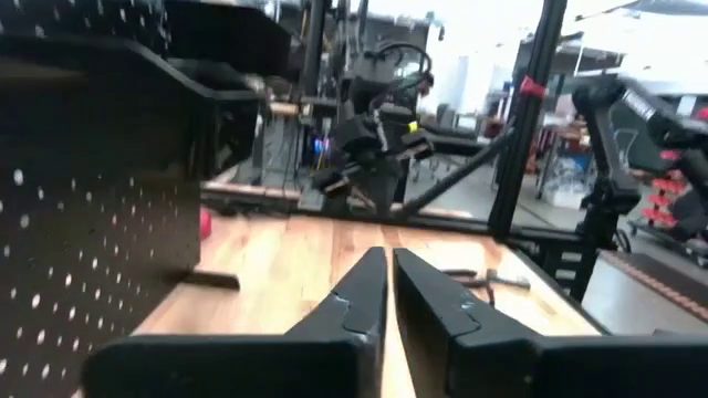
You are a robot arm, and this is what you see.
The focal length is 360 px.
Between pixel x=647, y=263 and pixel x=574, y=284, the one more in the foreground is pixel x=574, y=284.
Pixel x=89, y=284 and pixel x=304, y=237 sit about 40.7 cm from each other.
The camera sees pixel x=89, y=284 at a depth of 26.8 cm.
Ranking pixel x=561, y=169 and pixel x=60, y=80 by depth, the farther comes out as pixel x=561, y=169.
The camera's distance to pixel x=471, y=100 comes out to 442.9 cm.
